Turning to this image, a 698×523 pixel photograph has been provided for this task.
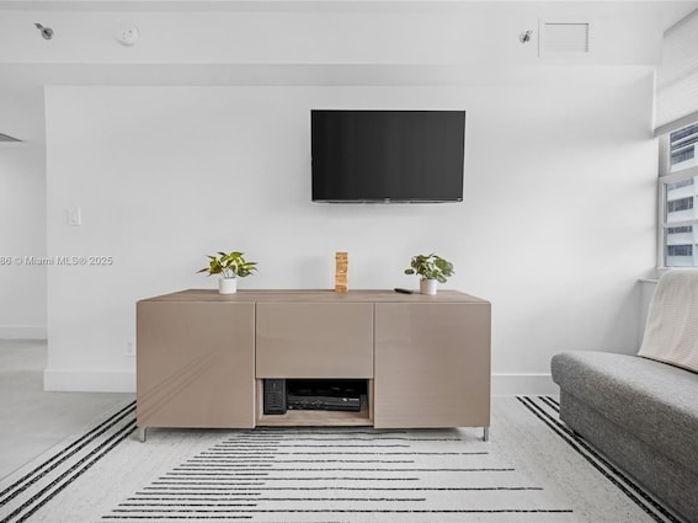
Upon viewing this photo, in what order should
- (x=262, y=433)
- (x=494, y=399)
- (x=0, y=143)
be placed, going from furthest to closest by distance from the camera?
(x=0, y=143) > (x=494, y=399) > (x=262, y=433)

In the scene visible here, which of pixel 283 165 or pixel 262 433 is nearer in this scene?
pixel 262 433

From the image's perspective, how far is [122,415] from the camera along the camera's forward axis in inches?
94.8

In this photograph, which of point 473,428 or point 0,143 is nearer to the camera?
point 473,428

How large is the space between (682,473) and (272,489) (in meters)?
1.46

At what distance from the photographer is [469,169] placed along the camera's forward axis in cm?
275

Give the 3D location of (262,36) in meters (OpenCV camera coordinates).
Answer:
(-0.50, -1.30, 2.42)

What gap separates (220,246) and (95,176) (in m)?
0.94

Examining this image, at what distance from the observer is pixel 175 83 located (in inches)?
105

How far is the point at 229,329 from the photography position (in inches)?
81.0

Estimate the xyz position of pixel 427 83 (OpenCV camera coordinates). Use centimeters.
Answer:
(50, -113, 267)

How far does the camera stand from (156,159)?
8.99ft

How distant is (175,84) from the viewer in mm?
2694

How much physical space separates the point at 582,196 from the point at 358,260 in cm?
152

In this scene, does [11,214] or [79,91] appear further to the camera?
[11,214]

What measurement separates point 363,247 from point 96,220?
1.76 m

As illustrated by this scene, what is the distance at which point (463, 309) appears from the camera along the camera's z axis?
2065 millimetres

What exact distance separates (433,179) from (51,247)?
251cm

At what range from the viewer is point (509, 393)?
278 centimetres

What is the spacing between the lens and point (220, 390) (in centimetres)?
206

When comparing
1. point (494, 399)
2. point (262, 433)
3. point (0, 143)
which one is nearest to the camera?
point (262, 433)

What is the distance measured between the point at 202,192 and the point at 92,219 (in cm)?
74

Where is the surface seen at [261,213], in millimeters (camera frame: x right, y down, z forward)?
(-571, -314, 2749)
